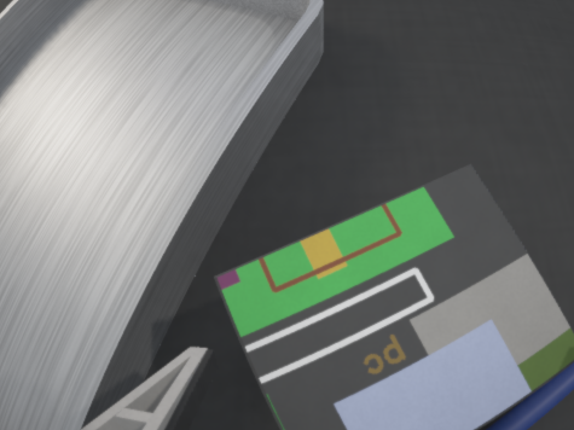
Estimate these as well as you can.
Operator: Between the tray at (69, 195) and the box at (396, 331), what's the distance? Give it in meters. Just the number.
Robot: 0.165
Operator: Camera distance of the box at (396, 331)? Give it in meters. Just the number.
Robot: 0.086
Operator: Is the tray at (69, 195) out past 0.27 m from the camera? Answer yes or no.
Robot: no
Operator: Can you tell me whether the spot at pixel (316, 274) or the spot at pixel (236, 224) is closer to the camera?
Robot: spot at pixel (316, 274)
Operator: closer one? the spot at pixel (163, 332) / the spot at pixel (470, 127)
Robot: spot at pixel (163, 332)
